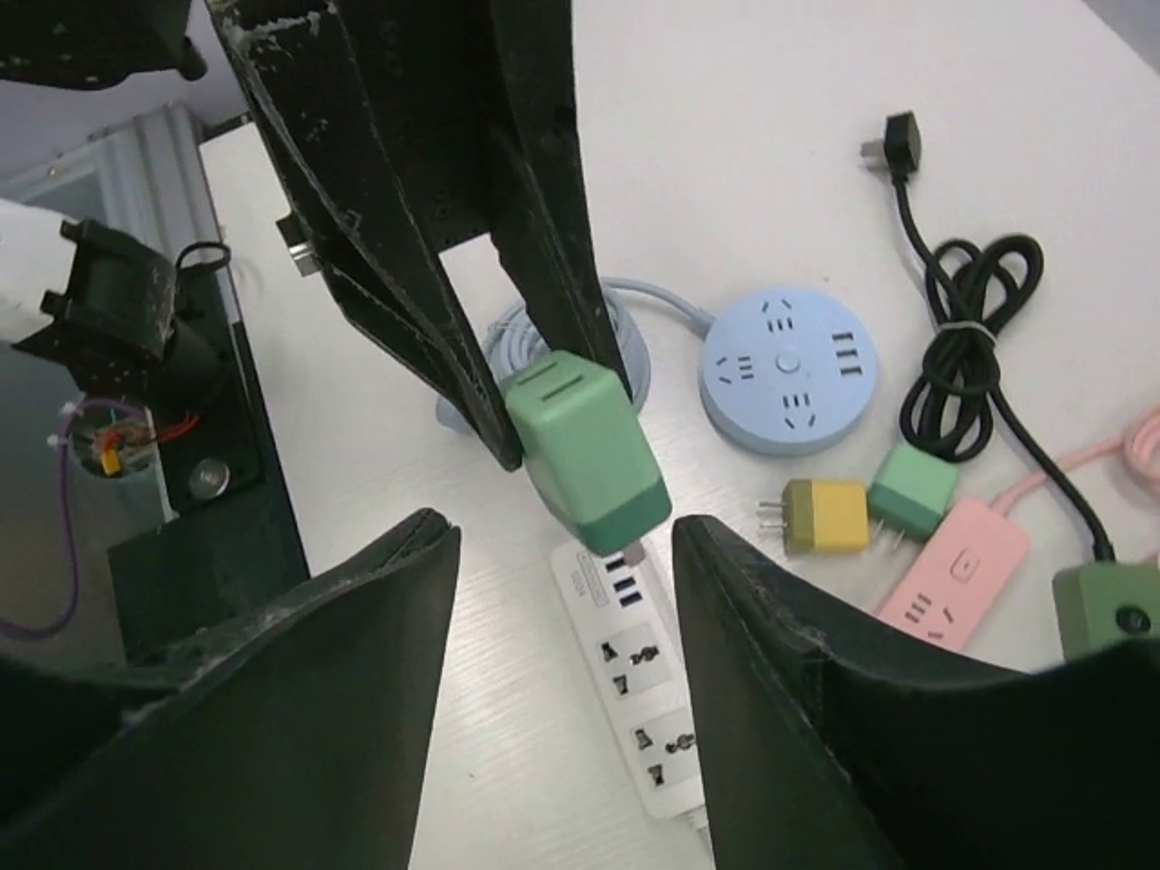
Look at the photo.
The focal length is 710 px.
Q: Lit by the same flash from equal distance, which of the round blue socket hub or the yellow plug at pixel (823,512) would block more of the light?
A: The round blue socket hub
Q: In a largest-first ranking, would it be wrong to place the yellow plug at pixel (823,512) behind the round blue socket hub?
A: No
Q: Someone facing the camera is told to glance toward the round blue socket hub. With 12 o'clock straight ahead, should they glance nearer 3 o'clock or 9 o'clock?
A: 9 o'clock
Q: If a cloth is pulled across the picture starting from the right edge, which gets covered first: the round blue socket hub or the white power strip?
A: The round blue socket hub
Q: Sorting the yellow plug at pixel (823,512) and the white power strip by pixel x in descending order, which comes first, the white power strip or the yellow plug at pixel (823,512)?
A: The yellow plug
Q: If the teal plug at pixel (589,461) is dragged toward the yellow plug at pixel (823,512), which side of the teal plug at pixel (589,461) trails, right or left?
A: Left
